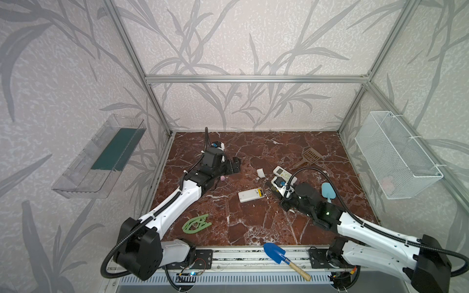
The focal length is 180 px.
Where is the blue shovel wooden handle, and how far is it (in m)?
(276, 253), 0.768 m
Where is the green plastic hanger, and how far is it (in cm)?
(196, 224), 85.3 cm
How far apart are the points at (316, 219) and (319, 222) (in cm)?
1.2
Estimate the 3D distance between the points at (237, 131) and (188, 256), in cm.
80.0
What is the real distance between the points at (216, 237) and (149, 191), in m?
0.478
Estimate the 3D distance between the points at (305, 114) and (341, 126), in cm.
28.1
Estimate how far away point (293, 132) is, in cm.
125.8
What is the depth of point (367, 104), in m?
1.021
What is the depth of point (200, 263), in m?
0.740
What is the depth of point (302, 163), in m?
1.063
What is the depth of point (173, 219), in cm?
49.1
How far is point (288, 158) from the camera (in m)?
1.109
